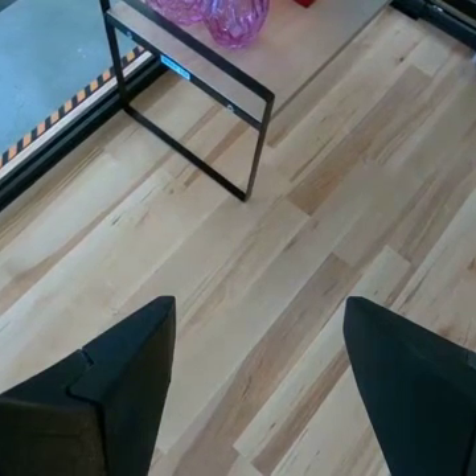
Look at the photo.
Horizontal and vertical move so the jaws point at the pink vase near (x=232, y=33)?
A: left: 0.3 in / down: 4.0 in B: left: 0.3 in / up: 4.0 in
B
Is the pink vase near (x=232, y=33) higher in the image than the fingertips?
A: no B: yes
B
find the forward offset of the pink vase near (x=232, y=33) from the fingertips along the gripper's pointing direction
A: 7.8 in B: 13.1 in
B
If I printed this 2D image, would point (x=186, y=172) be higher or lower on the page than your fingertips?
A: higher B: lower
A
